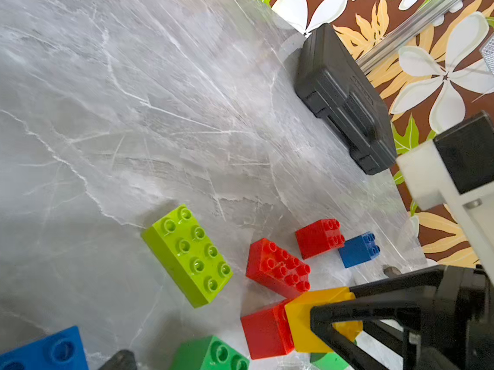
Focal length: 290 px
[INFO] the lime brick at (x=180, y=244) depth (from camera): 19.5 cm
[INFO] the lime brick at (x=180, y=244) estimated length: 6.2 cm
